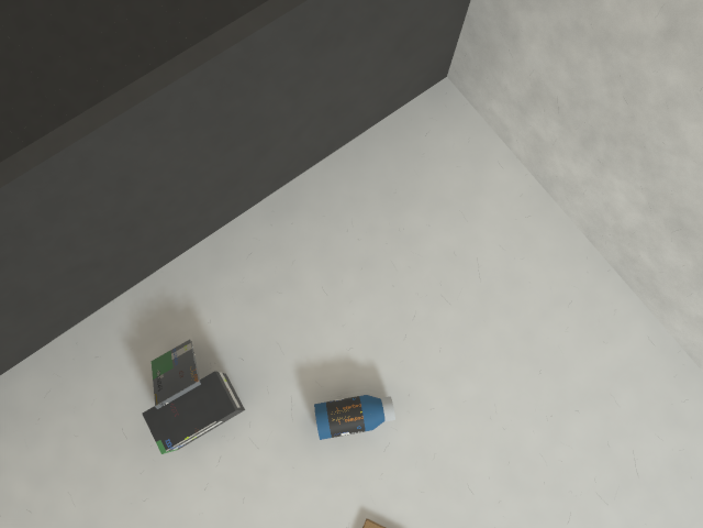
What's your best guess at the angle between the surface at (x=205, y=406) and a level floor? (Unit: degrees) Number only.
0

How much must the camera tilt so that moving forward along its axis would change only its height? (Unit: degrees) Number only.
14

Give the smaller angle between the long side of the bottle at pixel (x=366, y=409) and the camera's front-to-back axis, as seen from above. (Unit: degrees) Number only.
77

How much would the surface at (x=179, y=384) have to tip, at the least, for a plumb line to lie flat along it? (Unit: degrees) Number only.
43

